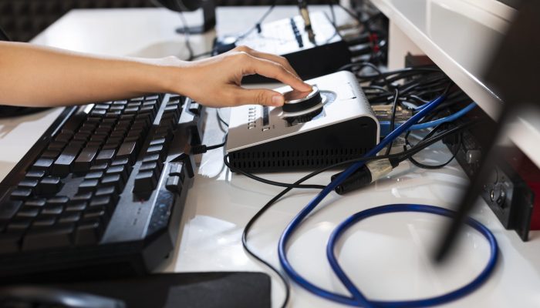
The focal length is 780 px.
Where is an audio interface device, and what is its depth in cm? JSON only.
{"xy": [304, 127], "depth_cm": 70.7}
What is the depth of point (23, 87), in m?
0.798
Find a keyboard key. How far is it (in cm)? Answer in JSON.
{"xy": [48, 237], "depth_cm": 58.7}
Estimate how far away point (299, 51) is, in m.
0.926
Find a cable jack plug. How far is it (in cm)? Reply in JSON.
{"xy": [365, 175], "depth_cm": 68.3}
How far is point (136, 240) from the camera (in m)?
0.587
